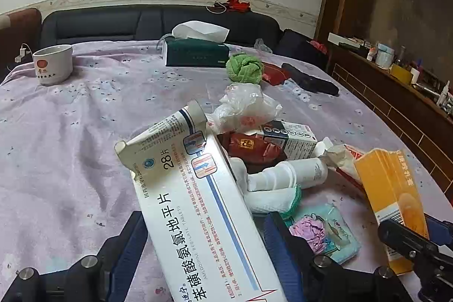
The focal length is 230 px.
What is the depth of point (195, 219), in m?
0.107
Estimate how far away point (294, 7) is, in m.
1.451
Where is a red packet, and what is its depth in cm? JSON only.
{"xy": [251, 146], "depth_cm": 21.1}
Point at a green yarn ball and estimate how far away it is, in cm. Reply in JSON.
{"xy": [244, 68], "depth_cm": 40.7}
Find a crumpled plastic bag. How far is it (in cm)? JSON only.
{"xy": [245, 105], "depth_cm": 22.7}
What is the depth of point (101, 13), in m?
1.249
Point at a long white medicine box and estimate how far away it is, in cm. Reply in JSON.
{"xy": [204, 229], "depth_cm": 10.5}
